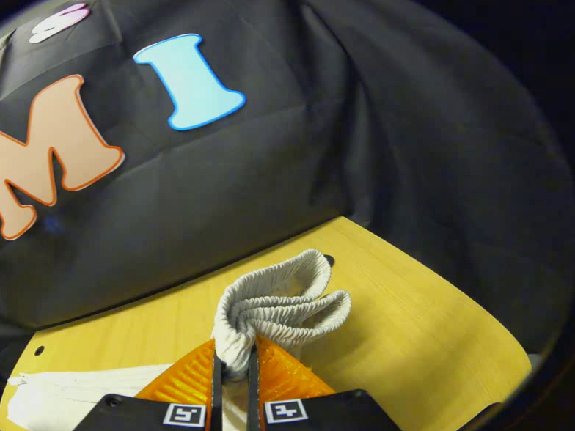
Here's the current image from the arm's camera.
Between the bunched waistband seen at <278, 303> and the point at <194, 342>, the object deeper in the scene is the point at <194, 342>.
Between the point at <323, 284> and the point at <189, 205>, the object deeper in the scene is the point at <189, 205>.
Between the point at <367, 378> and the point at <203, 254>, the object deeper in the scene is the point at <203, 254>.
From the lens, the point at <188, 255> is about 528mm away.
